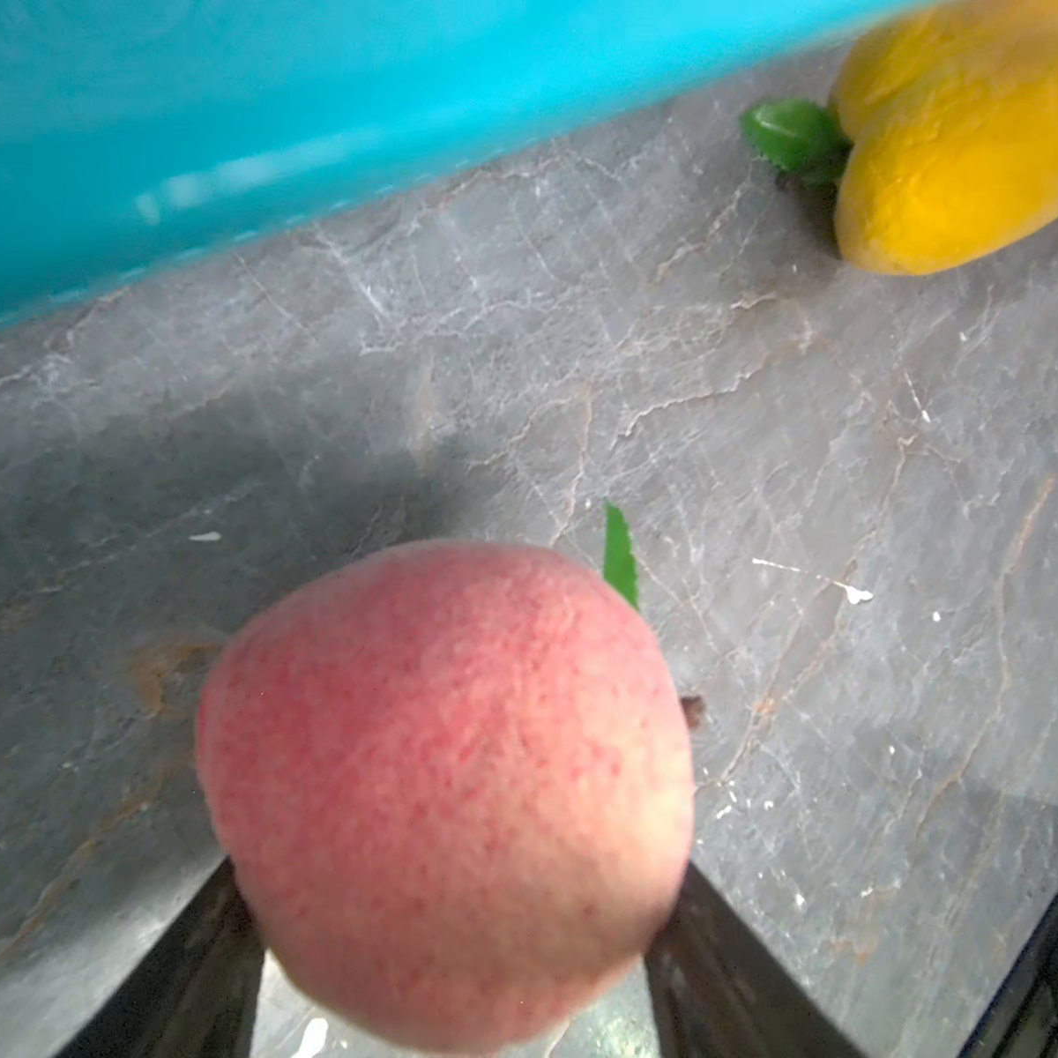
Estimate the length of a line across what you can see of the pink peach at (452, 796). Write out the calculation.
True span ≈ 6.6 cm
Endpoints: (240, 889), (679, 698)
Apparent span = √((679 - 240)² + (889 - 698)²) = 479 px
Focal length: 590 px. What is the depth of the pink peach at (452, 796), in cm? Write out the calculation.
Distance from the camera = focal length · true span / apparent span = 590 · 6.6 / 479 = 8.1 cm
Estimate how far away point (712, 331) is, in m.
0.189
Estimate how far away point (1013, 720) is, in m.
0.268
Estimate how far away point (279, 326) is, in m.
0.129
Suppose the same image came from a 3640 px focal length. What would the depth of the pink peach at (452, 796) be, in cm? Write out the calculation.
Distance from the camera = focal length · true span / apparent span = 3640 · 6.6 / 479 = 50.2 cm
